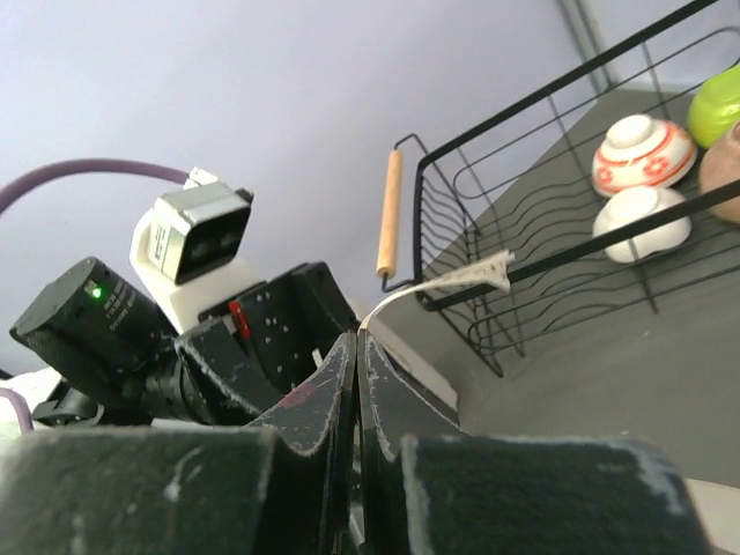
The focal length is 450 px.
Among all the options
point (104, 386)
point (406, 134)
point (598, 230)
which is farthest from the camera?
point (406, 134)

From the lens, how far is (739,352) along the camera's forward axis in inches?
15.55

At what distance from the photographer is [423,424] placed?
77mm

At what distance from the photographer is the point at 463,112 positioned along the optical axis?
2.371 feet

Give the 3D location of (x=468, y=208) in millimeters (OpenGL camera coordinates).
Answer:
(169, 124, -773)

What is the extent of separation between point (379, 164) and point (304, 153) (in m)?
0.12

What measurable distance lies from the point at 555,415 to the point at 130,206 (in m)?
0.59

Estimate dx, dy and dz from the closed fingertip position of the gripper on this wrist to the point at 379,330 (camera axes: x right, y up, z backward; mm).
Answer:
(14, -28, -300)

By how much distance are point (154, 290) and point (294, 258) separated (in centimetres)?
50.3

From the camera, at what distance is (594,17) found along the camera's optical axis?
0.71 meters

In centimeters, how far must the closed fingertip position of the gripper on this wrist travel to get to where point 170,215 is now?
12.0

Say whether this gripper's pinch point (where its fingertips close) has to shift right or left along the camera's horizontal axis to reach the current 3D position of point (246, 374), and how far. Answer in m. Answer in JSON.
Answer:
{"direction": "left", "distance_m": 0.053}

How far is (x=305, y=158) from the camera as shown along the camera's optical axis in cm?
67.2

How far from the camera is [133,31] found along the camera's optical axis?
0.54 metres

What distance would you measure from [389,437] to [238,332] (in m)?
0.18

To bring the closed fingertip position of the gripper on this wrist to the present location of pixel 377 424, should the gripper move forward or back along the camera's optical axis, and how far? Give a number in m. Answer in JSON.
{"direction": "back", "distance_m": 0.073}

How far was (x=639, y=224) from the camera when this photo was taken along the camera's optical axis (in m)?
0.35

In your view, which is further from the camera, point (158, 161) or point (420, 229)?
point (158, 161)

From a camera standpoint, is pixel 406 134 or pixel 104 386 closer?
pixel 104 386

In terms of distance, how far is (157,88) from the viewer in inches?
22.58

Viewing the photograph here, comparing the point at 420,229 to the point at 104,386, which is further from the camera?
the point at 420,229

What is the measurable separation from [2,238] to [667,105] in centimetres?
92.0

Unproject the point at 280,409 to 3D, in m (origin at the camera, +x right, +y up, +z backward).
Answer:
(-0.017, -0.024, -0.084)

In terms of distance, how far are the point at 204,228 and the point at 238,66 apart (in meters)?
0.47

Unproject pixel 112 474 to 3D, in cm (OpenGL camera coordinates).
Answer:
(-1.8, -1.3, -3.1)

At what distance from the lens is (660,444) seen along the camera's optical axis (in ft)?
1.27

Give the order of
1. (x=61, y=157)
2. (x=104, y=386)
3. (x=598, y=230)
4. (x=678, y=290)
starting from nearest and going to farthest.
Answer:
(x=104, y=386) → (x=678, y=290) → (x=598, y=230) → (x=61, y=157)
